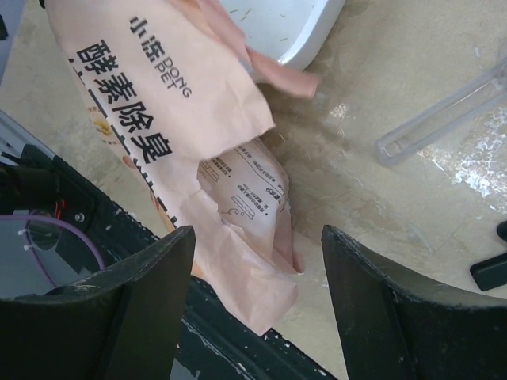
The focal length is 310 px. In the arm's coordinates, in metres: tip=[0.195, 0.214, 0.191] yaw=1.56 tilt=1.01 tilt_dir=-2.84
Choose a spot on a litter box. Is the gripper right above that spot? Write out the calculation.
Litter box: pixel (289, 31)
Going straight down, the gripper lands at: (337, 223)
Offset right in the image ~ -0.044 m
Offset up in the image ~ 0.203 m
Image right, in the arm's axes = (cos(yaw), sin(yaw)) = (cos(1.56), sin(1.56)) = (0.011, 1.000)
Image up, in the arm's axes = (-sin(yaw), cos(yaw)) = (-1.000, 0.011)
Move = offset right * image right + offset up * image up = -0.044 * (0.011, 1.000) + 0.203 * (-1.000, 0.011) = (-0.203, -0.042) m
New position = tip + move = (0.195, 0.214) + (-0.203, -0.042) = (-0.008, 0.172) m
Distance to move = sqrt((-0.203)**2 + (-0.042)**2) = 0.207 m
Lined up (within 0.02 m)? 0.207 >= 0.02, so no
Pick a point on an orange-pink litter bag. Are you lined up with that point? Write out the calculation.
Orange-pink litter bag: pixel (175, 103)
Going straight down, the gripper lands at: (337, 223)
Offset right in the image ~ -0.088 m
Offset up in the image ~ 0.090 m
Image right, in the arm's axes = (cos(yaw), sin(yaw)) = (cos(1.56), sin(1.56)) = (0.011, 1.000)
Image up, in the arm's axes = (-sin(yaw), cos(yaw)) = (-1.000, 0.011)
Move = offset right * image right + offset up * image up = -0.088 * (0.011, 1.000) + 0.090 * (-1.000, 0.011) = (-0.091, -0.087) m
New position = tip + move = (0.195, 0.214) + (-0.091, -0.087) = (0.104, 0.127) m
Distance to move = sqrt((-0.091)**2 + (-0.087)**2) = 0.126 m
Lined up (within 0.02 m)? 0.126 >= 0.02, so no
